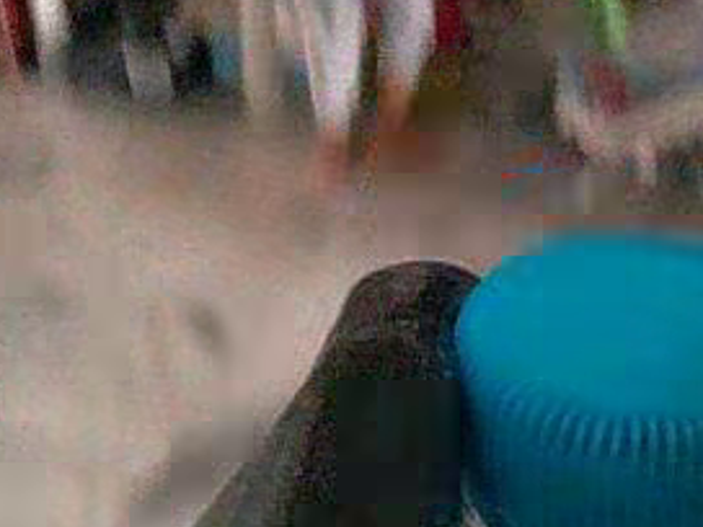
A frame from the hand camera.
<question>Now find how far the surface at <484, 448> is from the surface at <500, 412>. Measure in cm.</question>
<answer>approx 0.3 cm</answer>
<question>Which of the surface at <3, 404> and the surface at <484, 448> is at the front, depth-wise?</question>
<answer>That would be the surface at <484, 448>.</answer>
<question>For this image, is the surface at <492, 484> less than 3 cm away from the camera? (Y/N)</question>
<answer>N</answer>
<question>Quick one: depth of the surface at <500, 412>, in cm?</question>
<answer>About 7.3 cm from the camera.</answer>
